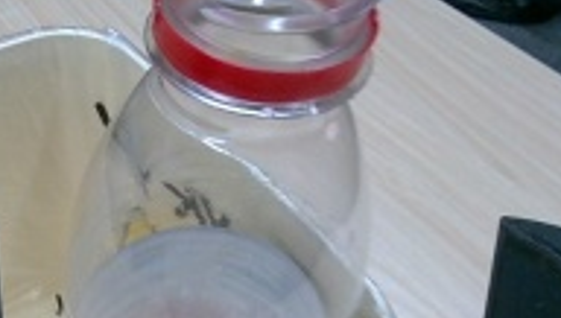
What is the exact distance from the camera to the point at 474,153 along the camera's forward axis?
0.414 m

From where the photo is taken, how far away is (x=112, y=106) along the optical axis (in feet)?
0.716

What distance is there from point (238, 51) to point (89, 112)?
0.507 ft

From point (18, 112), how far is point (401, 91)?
0.956ft

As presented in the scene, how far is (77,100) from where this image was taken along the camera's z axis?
221 millimetres

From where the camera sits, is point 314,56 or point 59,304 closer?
point 314,56

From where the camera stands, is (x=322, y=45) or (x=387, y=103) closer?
(x=322, y=45)

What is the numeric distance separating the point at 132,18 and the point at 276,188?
0.399m

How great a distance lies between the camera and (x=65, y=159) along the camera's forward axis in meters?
0.236

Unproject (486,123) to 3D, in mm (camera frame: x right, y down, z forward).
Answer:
(130, -22, 436)

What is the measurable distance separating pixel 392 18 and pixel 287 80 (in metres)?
0.444

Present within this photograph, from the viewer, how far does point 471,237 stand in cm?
36.3

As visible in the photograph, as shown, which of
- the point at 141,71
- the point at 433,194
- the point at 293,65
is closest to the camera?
the point at 293,65

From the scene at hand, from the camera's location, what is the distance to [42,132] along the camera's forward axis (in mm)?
224

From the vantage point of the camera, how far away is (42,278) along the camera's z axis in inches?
10.71

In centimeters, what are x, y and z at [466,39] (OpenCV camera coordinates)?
(13.5, -8.8, 50.4)

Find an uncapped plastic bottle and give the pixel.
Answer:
(226, 208)

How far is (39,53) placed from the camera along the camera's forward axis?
20.5 centimetres
